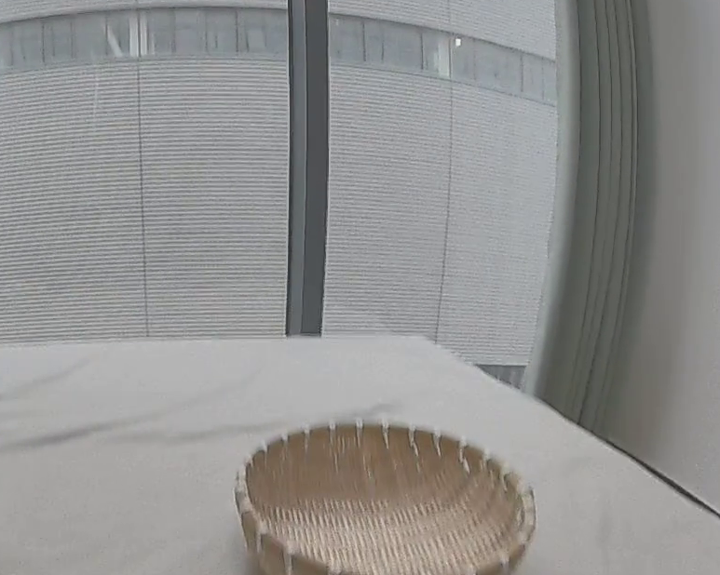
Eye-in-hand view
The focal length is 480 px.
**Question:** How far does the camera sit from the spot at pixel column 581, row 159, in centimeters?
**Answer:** 159.2 centimeters.

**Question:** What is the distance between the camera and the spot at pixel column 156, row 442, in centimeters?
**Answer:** 59.3 centimeters.

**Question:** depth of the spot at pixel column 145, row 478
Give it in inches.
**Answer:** 19.4 inches.

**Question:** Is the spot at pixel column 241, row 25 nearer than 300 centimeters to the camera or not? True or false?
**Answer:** True.

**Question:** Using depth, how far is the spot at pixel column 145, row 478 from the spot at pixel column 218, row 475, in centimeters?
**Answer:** 8.9 centimeters.

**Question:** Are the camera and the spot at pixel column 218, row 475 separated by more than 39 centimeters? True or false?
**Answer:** True.

